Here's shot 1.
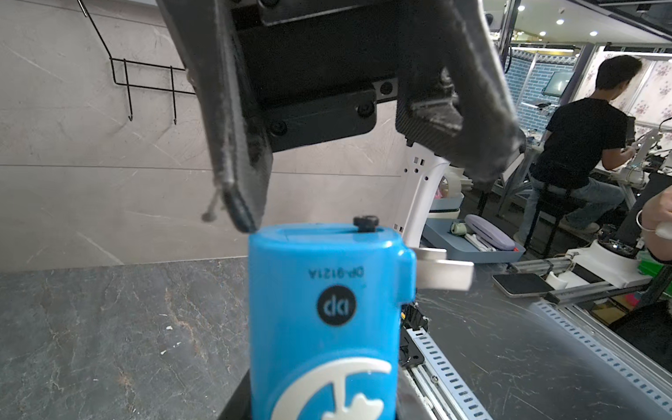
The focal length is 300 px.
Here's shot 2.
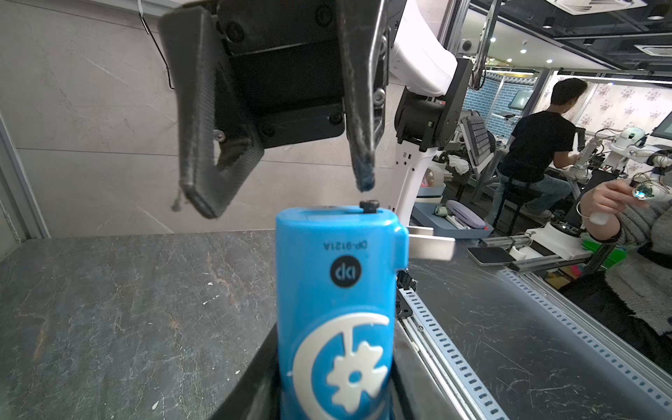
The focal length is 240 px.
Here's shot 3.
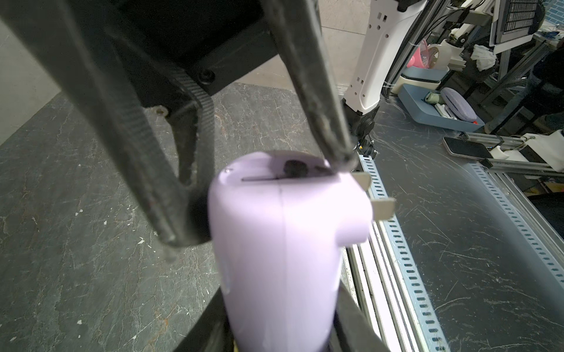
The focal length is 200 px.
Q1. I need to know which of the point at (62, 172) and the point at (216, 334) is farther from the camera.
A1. The point at (62, 172).

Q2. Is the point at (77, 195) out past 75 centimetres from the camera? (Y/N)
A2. N.

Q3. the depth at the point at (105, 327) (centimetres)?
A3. 27.5 centimetres.

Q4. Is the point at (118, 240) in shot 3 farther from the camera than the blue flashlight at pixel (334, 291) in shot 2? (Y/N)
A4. Y.

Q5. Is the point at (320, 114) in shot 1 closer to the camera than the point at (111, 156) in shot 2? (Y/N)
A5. Y.

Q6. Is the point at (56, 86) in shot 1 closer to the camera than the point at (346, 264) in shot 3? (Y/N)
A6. N.

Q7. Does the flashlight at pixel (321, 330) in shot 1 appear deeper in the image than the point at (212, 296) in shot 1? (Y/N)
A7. N.

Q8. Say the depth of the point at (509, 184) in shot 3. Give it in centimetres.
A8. 59.5 centimetres.

